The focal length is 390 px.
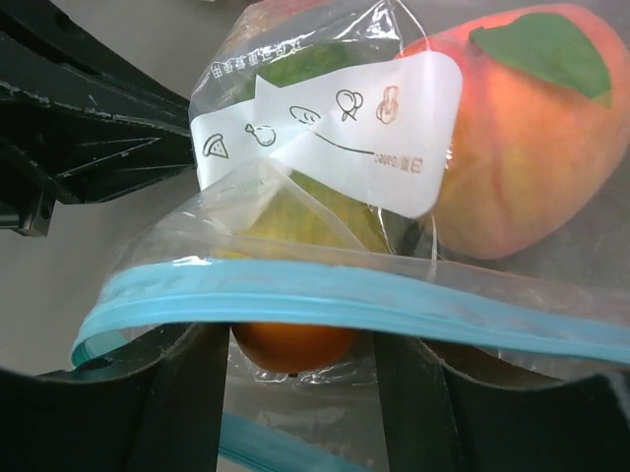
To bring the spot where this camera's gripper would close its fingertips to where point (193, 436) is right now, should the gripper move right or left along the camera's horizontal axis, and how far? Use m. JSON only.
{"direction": "left", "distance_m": 0.025}

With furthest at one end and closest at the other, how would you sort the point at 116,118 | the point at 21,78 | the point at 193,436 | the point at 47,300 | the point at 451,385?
the point at 47,300, the point at 116,118, the point at 21,78, the point at 193,436, the point at 451,385

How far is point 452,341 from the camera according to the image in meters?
0.091

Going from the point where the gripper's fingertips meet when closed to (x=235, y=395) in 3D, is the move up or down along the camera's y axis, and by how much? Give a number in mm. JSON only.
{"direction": "down", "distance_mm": 49}

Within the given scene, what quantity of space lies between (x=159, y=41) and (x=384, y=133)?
8.89 inches

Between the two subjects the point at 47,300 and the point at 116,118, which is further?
the point at 47,300

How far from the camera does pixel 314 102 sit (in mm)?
126

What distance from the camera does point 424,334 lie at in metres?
0.095

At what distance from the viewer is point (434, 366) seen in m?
0.076

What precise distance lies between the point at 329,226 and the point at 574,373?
0.104 metres

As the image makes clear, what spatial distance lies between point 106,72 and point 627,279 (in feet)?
0.690

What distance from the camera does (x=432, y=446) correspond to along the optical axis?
0.075 metres

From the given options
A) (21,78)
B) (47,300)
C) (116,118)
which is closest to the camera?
(21,78)

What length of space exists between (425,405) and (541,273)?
94mm

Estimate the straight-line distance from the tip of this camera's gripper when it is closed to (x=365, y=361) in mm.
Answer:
39

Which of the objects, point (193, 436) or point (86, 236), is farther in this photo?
point (86, 236)

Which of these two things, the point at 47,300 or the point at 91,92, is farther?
the point at 47,300

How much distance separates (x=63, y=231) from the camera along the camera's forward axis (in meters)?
0.241

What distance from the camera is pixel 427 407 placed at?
7.9 cm

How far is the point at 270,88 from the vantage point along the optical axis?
0.132m

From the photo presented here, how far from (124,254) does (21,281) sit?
0.082 m

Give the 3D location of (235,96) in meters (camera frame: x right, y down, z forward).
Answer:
(-0.028, -0.051, 0.137)

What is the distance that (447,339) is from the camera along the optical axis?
0.302 feet

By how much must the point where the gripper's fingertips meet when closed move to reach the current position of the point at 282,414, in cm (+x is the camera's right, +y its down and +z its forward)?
(-1.0, 5.4, 1.2)

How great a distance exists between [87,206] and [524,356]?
9.84 inches

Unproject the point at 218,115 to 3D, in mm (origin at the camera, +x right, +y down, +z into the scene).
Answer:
(-34, -44, 137)

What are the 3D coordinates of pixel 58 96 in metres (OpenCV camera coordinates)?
(-0.087, -0.049, 0.130)
